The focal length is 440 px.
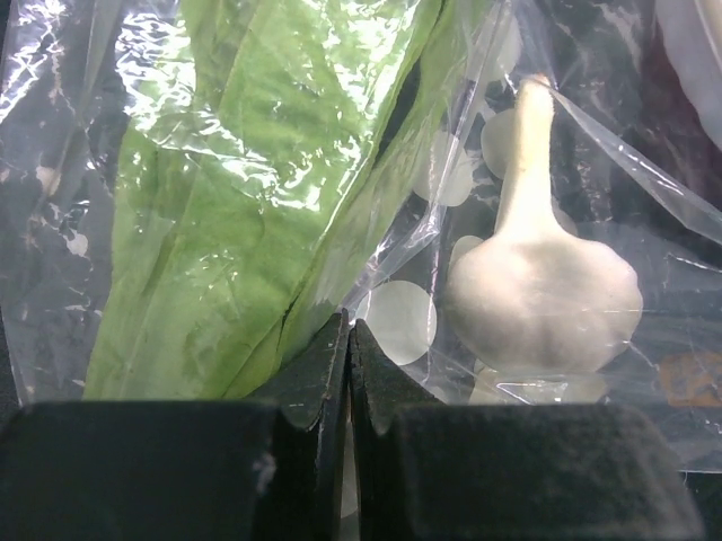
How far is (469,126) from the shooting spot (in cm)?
17.7

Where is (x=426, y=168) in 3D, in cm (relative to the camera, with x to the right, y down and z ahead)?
(2.8, -4.0, 16.7)

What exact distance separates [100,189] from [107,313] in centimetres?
3.9

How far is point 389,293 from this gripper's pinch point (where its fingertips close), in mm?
19

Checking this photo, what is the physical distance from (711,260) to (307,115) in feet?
0.647

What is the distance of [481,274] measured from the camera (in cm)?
14.8

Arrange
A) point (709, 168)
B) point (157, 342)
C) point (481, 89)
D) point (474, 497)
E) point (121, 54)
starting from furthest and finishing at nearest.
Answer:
1. point (709, 168)
2. point (481, 89)
3. point (121, 54)
4. point (157, 342)
5. point (474, 497)

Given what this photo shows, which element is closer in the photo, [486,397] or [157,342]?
[157,342]

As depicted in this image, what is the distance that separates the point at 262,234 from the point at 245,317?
2.3 cm

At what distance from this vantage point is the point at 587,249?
15.7cm

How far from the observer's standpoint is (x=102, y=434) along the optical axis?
3.2cm

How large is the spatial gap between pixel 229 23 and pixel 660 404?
216 mm

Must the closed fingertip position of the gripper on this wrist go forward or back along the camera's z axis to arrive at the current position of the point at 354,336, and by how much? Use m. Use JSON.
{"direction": "back", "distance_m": 0.025}

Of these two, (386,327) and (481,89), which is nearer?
(386,327)

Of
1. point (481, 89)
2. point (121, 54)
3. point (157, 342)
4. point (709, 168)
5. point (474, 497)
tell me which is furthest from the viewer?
point (709, 168)

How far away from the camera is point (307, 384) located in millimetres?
89

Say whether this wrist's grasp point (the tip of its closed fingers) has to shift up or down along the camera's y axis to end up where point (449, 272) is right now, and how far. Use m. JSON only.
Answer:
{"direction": "up", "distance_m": 0.019}

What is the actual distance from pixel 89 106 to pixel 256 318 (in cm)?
9.0

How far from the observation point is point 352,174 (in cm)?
12.7

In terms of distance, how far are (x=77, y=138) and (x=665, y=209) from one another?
0.786 ft

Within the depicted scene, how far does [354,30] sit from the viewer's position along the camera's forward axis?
0.438ft

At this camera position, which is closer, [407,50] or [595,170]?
[407,50]

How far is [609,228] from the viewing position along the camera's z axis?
7.59 inches

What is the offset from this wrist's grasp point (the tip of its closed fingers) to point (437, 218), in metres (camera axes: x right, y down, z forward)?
(0.033, -0.040, 0.015)

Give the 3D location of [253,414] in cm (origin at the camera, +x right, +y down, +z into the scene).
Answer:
(-0.8, 1.1, 3.4)

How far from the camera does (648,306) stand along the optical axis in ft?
0.624

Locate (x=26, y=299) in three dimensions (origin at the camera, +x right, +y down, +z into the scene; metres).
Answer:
(-0.094, 0.007, 0.126)
